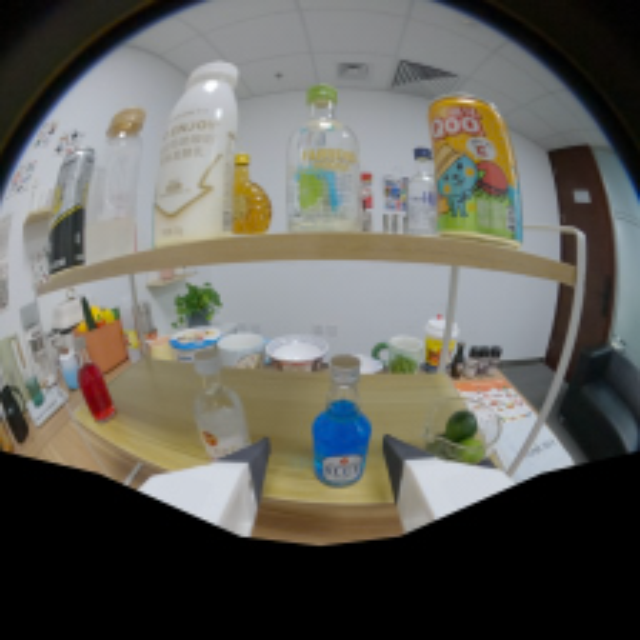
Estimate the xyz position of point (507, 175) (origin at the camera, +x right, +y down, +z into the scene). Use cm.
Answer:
(9.5, -7.4, 8.0)

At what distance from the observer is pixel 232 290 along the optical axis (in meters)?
2.033

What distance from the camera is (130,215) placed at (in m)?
0.141

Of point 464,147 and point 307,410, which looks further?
point 307,410

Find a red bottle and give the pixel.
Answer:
(95, 390)

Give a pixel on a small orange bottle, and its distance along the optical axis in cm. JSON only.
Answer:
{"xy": [250, 198], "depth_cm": 21.0}

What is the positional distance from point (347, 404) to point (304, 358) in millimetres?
409

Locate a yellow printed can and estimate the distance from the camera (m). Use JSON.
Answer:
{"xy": [472, 167], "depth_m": 0.087}

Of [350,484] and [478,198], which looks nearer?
[478,198]

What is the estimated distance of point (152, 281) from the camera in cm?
122.3

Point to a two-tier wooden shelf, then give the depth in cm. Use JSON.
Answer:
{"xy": [330, 255], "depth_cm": 9.3}

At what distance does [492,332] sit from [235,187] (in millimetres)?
2456

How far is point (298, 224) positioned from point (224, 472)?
11.5 cm

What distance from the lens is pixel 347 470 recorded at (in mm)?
148

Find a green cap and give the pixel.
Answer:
[321,95]

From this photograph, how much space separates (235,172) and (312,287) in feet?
5.816

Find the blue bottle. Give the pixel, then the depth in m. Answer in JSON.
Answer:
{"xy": [341, 441], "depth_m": 0.143}

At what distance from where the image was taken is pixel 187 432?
20.3 centimetres

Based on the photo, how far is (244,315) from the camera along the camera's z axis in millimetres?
2096

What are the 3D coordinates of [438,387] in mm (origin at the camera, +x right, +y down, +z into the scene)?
(149, 82, 282)

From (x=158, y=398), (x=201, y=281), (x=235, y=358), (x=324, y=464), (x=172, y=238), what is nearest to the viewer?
(x=172, y=238)

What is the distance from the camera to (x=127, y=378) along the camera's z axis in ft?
0.935

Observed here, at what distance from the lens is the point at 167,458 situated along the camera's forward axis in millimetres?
165
